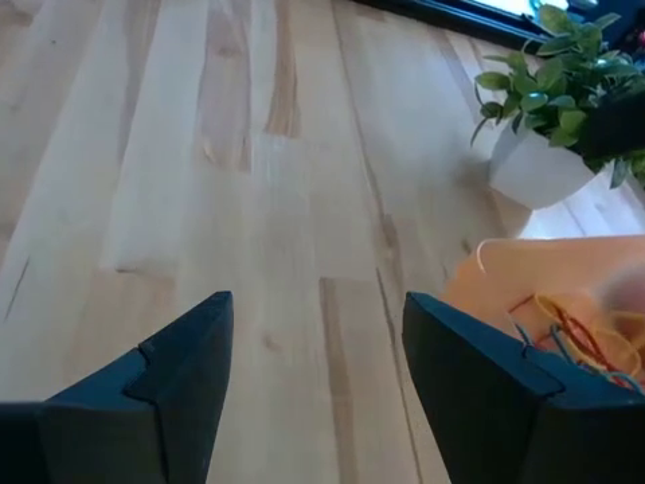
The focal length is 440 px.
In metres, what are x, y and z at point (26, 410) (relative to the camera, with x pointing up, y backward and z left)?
(-0.014, -0.033, 0.024)

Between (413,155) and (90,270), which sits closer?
(90,270)

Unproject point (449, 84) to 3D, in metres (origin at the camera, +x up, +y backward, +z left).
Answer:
(0.177, -0.501, -0.141)

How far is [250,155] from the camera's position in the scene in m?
0.321

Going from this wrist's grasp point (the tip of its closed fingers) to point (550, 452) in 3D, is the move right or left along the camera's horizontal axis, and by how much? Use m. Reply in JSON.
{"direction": "right", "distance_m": 0.030}

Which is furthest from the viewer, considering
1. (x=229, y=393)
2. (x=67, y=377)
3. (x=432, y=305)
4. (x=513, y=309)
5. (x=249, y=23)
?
(x=249, y=23)

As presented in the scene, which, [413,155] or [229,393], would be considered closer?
[229,393]

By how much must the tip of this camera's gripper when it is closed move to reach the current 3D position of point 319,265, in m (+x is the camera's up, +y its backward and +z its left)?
(0.003, -0.177, 0.004)

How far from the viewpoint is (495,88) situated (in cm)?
34.7

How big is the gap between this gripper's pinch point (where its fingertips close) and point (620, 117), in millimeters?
154

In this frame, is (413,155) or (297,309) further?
(413,155)

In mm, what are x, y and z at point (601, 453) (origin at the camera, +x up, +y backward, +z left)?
(-25, -53, -32)

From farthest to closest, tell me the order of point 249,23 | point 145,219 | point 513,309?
point 249,23 > point 513,309 > point 145,219

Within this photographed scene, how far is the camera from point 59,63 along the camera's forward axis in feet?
1.002

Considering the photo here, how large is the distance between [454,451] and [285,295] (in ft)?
0.606

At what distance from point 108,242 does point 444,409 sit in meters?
0.213

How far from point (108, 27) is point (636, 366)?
0.488 metres

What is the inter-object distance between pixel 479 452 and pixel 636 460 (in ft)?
0.104

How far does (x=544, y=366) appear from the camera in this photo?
7.3 cm

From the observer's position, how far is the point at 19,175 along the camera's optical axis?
0.242 meters

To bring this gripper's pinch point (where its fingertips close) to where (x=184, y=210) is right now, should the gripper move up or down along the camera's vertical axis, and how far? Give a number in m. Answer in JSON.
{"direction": "up", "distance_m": 0.038}

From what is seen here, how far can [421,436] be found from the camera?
245 mm

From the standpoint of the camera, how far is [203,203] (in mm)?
281

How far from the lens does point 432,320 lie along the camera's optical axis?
9.2 centimetres

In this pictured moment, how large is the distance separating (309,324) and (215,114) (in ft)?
0.595

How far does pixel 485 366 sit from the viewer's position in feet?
0.246

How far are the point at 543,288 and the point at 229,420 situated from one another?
0.249 metres
